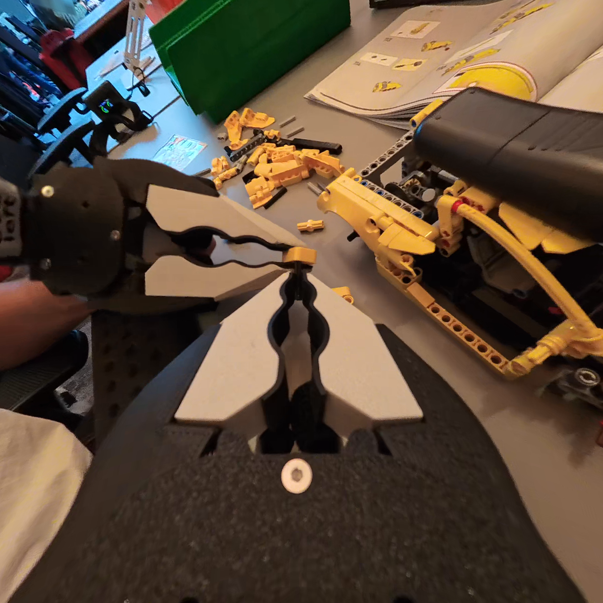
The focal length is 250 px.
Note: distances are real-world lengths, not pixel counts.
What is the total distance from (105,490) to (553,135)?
0.571ft

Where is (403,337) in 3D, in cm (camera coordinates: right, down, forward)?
(6.7, 2.4, 16.6)

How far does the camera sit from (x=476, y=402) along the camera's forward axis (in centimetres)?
13.7

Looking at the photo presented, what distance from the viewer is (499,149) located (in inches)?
4.08

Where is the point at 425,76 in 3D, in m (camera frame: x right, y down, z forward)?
(0.129, -0.235, 0.263)

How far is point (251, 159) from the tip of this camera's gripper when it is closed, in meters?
0.236

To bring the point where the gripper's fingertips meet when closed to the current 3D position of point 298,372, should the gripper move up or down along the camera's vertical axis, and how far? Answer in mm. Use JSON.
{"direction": "down", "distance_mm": 66}

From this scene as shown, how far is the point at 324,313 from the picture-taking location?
101mm

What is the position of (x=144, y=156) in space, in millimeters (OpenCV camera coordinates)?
(-288, -266, 464)

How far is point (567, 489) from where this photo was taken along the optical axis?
0.367 feet

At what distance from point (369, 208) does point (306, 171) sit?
135 millimetres

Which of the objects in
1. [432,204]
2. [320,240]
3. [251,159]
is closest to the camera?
[432,204]

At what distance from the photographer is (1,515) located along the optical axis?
199 millimetres

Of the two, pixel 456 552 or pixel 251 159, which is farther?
pixel 251 159

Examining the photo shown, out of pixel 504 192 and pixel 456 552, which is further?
pixel 504 192

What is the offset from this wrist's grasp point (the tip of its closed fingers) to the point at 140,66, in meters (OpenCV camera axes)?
(-0.472, -0.677, 0.593)

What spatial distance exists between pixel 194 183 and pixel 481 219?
0.150 m

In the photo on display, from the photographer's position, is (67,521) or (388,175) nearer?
(67,521)

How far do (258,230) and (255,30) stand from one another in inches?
15.14

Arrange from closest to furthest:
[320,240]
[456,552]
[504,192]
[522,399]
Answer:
1. [456,552]
2. [504,192]
3. [522,399]
4. [320,240]

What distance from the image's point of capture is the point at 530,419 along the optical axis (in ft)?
0.415

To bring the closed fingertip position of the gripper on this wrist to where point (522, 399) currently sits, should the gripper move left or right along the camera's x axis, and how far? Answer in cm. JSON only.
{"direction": "right", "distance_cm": 11.5}

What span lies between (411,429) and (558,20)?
12.70 inches

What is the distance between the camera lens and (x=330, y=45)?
39.1cm

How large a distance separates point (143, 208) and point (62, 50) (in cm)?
310.3

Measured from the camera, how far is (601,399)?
10.6 cm

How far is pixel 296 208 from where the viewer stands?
25.8 cm
